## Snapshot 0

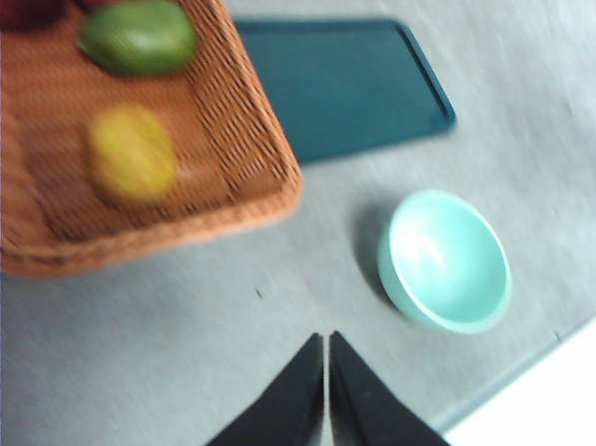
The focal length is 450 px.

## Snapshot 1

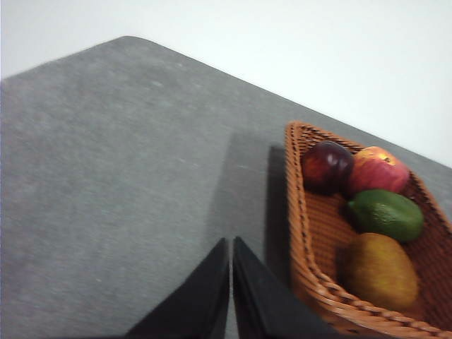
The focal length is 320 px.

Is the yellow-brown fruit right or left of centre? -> right
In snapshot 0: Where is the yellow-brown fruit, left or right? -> left
